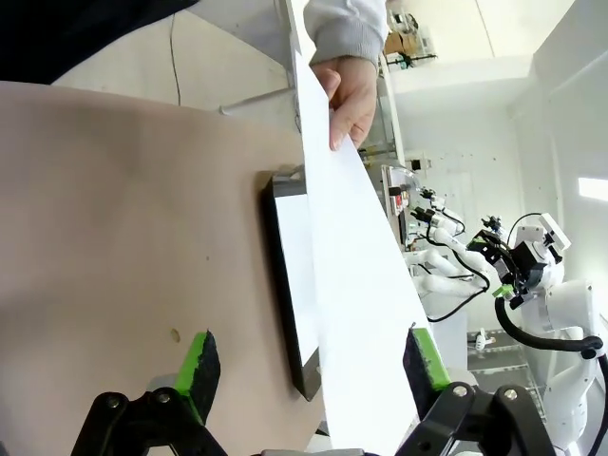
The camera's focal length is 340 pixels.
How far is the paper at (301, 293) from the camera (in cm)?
61.8
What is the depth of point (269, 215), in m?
0.51
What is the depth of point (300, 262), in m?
0.62
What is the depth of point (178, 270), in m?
0.34
